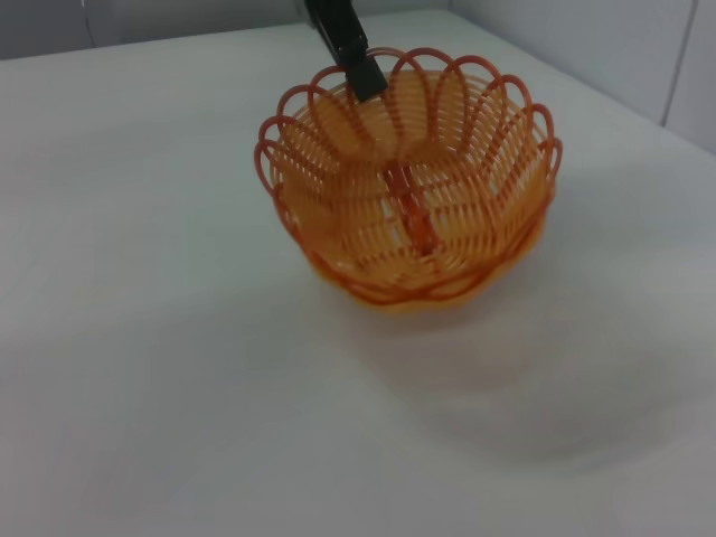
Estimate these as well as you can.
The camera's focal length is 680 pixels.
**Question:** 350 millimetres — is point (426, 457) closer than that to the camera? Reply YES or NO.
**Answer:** YES

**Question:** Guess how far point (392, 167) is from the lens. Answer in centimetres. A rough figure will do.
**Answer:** 40 centimetres

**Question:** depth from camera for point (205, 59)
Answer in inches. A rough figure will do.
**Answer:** 27 inches

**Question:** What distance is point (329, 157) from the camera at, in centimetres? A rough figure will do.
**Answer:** 39 centimetres

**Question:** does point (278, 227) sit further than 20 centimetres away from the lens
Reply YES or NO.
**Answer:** YES

